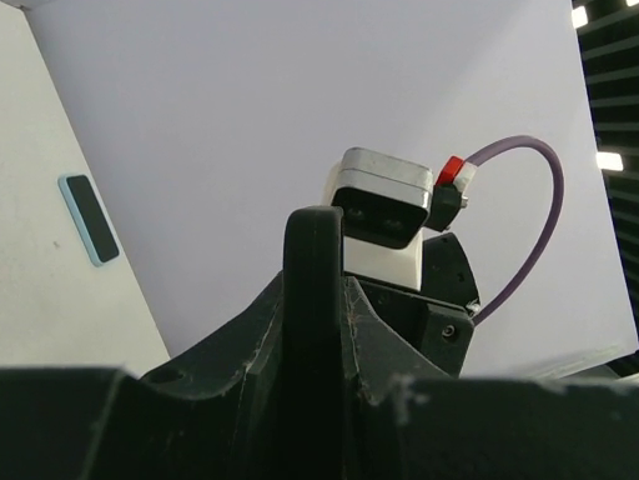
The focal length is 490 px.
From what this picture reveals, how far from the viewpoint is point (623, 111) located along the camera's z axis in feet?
8.884

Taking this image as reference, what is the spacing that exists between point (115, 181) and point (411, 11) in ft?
2.052

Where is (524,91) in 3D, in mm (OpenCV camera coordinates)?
(395, -284, 920)

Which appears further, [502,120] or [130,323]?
[502,120]

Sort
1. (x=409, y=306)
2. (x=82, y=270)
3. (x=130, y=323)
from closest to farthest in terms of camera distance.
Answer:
(x=409, y=306), (x=82, y=270), (x=130, y=323)

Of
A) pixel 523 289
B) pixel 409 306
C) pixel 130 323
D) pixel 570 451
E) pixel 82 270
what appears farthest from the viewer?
pixel 523 289

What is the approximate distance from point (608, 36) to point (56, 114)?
9.345ft

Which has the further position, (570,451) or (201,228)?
(201,228)

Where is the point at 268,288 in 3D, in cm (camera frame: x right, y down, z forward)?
(-1.3, 1.2, 12.8)

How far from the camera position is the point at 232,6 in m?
0.863

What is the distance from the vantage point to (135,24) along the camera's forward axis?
867 mm

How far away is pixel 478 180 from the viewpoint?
0.956 meters

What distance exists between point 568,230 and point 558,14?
16.57 inches

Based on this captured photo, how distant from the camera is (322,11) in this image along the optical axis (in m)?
0.870

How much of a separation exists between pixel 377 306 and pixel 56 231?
636 millimetres

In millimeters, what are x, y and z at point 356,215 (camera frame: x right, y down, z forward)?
(17, -11, 228)

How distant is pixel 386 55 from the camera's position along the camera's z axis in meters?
0.893

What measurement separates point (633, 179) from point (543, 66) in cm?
237.2

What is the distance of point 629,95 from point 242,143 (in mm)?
2573

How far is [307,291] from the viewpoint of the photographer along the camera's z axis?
11.6 cm

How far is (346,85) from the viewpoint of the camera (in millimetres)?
902

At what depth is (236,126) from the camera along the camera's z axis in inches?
35.59

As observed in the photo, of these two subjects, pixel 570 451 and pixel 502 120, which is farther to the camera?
pixel 502 120
